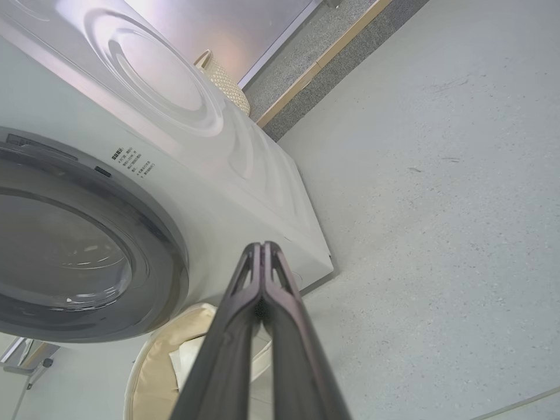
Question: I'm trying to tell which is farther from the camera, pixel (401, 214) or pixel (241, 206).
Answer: pixel (401, 214)

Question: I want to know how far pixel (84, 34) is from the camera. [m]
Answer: 0.368

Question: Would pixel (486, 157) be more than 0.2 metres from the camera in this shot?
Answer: yes

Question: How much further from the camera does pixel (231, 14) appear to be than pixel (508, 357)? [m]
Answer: 0.714

